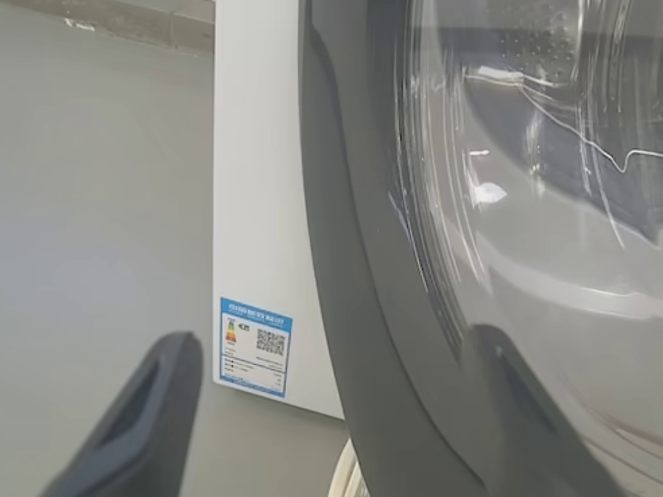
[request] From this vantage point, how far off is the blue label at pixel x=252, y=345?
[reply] About 593 mm from the camera.
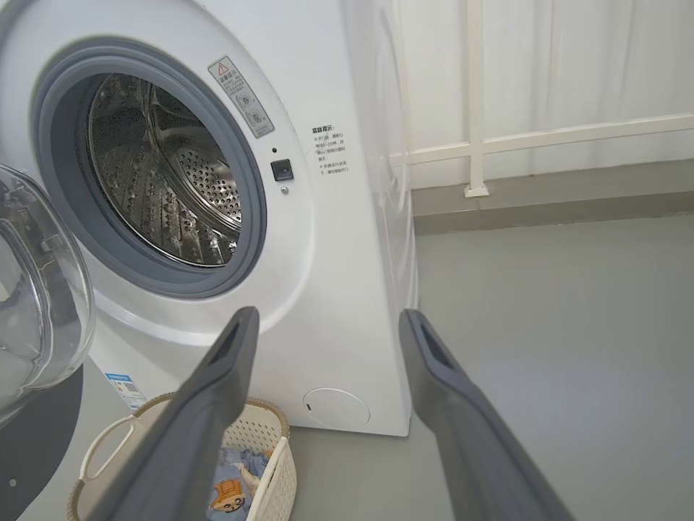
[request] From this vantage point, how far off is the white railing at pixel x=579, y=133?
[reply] About 1014 mm from the camera.
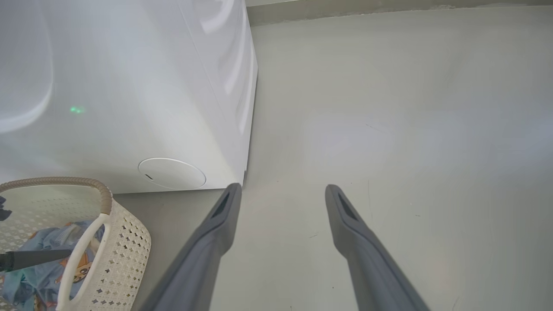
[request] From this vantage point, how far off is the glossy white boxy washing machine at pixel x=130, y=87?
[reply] About 208 mm from the camera.
